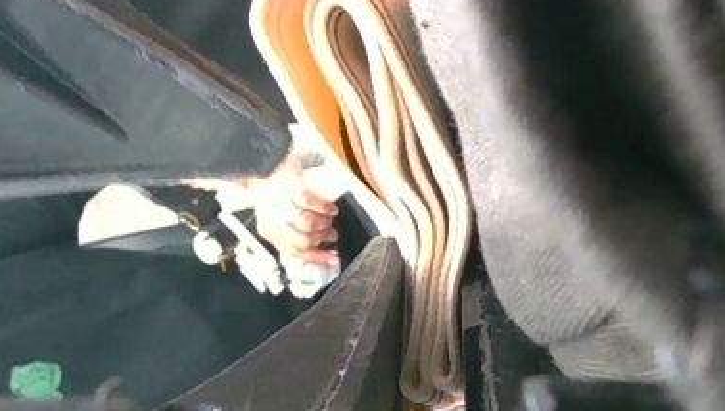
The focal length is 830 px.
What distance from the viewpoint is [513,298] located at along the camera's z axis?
118 millimetres

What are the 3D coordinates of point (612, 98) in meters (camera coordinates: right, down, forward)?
(0.031, -0.013, 0.098)

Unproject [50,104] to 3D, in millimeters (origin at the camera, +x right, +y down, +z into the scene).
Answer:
(-66, -22, 184)

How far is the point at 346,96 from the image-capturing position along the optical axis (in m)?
0.144

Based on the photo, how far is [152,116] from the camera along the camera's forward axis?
0.586 ft

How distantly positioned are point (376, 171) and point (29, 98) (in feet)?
0.286

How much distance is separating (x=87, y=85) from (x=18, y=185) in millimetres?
30

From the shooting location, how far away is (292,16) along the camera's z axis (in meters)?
0.146

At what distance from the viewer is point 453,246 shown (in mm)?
135

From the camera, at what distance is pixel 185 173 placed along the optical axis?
0.182 meters

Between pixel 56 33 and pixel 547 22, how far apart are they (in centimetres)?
11.8

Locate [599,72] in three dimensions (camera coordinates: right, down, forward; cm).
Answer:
(2.9, -1.6, 9.8)

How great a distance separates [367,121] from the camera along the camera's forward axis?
0.142m

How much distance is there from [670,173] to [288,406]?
51mm

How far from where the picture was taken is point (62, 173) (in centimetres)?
19.0

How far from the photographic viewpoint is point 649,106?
0.312ft
